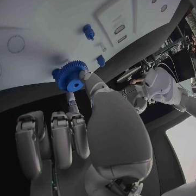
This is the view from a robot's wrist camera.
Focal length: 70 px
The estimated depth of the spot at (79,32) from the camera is 9.9 cm.
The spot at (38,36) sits 6.1 cm from the camera.
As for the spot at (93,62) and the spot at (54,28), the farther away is the spot at (93,62).
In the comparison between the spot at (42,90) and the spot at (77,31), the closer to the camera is the spot at (77,31).
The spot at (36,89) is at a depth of 15.7 cm.
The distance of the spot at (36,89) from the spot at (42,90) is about 2.7 cm.
